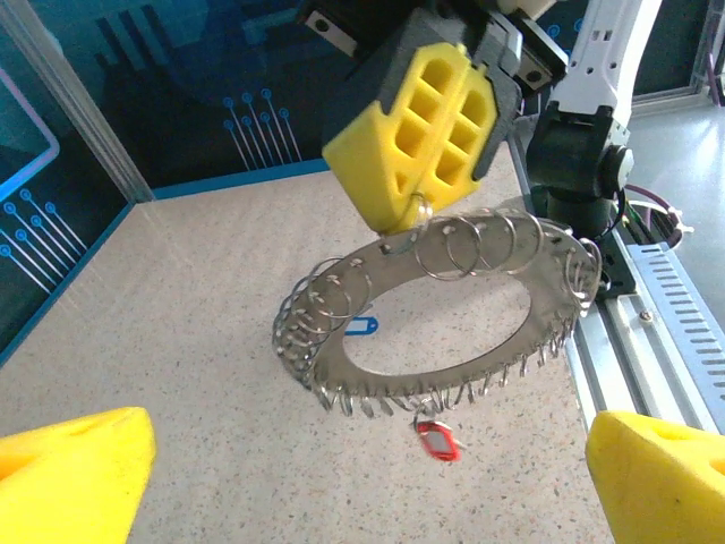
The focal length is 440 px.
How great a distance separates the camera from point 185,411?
1.502ft

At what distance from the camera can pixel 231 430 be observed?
0.428m

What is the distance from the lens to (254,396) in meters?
0.451

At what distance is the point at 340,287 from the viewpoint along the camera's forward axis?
155 millimetres

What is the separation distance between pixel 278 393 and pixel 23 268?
0.517 m

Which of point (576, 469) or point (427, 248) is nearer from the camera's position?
point (427, 248)

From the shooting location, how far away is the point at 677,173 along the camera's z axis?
0.542m

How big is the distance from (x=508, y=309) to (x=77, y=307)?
0.609 metres

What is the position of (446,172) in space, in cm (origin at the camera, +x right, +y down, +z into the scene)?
(3.0, -3.5, 15.7)

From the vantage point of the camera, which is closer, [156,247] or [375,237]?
[375,237]

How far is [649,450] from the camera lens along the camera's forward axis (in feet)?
0.242

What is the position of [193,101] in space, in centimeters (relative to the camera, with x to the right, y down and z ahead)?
(-30.0, -30.1, 77.7)

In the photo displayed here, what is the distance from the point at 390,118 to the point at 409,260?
0.046m

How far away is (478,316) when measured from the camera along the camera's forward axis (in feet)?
1.491

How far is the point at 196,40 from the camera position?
0.705m

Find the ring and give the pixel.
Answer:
[552, 297]

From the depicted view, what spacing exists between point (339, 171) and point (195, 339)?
443 millimetres

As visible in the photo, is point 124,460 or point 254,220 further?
point 254,220
